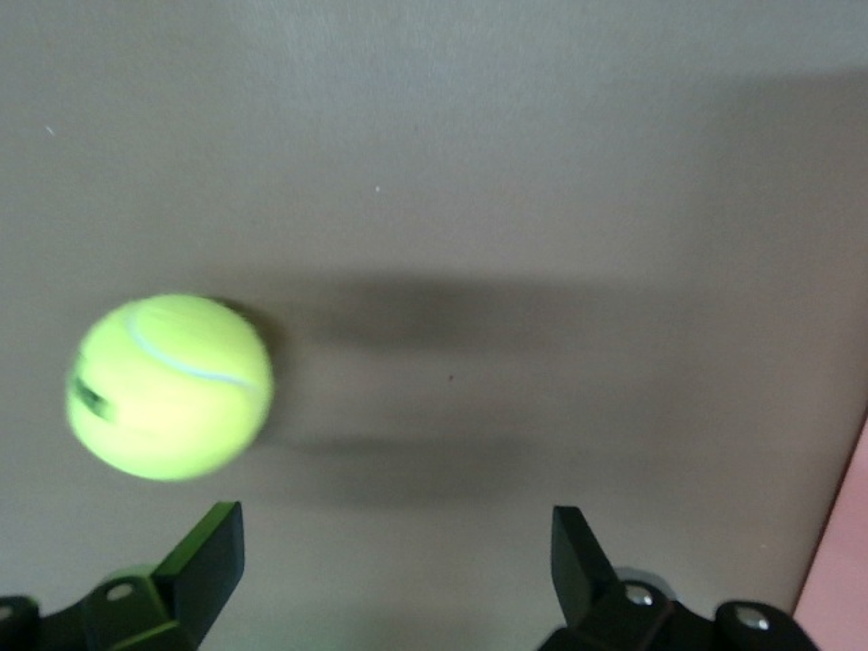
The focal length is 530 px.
What's the spacing between the jaw tips and the tennis ball @ column 170, row 387 in cm?
8.7 cm

